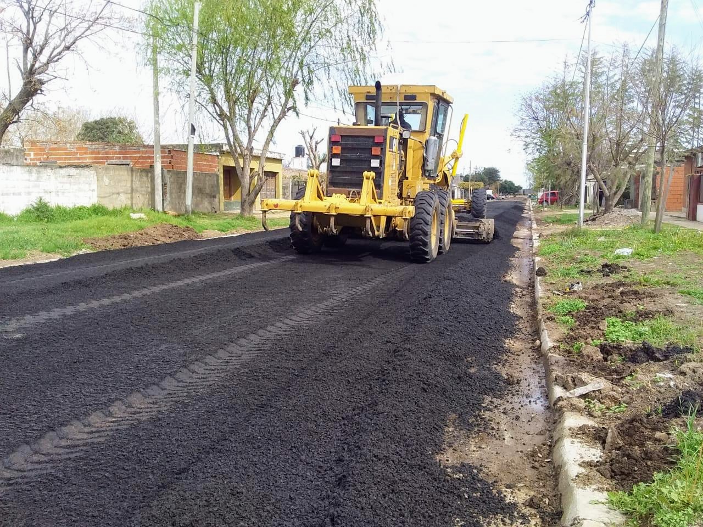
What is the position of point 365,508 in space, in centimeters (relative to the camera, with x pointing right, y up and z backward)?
(7, -124, -306)

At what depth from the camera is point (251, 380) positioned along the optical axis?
4832 millimetres

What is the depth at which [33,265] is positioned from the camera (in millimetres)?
10656

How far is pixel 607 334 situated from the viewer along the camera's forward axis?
621 centimetres

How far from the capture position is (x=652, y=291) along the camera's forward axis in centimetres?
822

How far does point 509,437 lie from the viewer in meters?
4.23

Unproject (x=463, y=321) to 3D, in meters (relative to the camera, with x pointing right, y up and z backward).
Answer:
(1.29, -0.67, -6.98)

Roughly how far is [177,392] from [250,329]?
185 centimetres

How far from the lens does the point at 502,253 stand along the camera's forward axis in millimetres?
14570

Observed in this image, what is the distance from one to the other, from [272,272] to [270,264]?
968 mm

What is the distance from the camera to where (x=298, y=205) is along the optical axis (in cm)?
1049

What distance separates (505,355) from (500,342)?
1.38ft

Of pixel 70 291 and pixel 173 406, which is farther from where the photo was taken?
pixel 70 291

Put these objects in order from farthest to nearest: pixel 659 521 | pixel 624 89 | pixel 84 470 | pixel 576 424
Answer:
pixel 624 89 → pixel 576 424 → pixel 84 470 → pixel 659 521

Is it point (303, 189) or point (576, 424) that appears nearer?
point (576, 424)

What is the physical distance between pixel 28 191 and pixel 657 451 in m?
18.7

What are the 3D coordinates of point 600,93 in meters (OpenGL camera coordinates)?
(10.41, 7.13, -25.22)

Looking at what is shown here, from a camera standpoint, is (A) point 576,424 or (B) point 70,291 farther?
(B) point 70,291

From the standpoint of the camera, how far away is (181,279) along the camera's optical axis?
9.33 m

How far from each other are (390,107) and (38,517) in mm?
10970

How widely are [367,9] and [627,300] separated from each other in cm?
1757

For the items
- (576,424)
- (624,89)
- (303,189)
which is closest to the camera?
(576,424)

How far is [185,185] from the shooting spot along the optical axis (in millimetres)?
24266
